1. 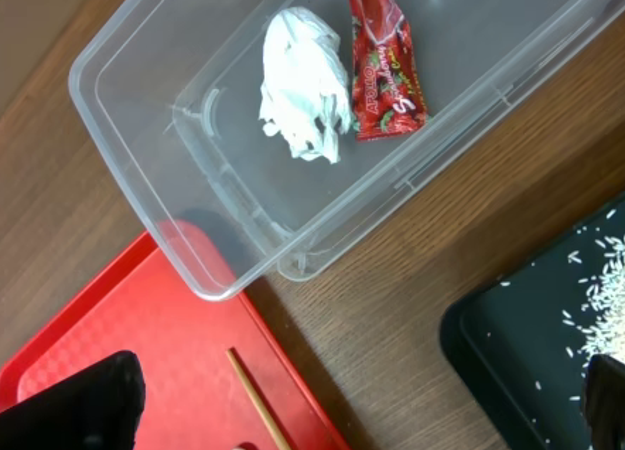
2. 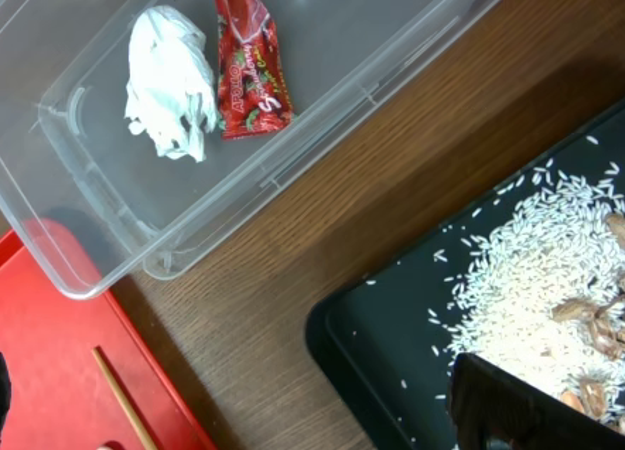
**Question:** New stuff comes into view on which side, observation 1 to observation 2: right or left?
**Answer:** right

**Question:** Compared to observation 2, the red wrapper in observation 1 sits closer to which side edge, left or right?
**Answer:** right

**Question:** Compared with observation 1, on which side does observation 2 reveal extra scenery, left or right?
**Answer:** right

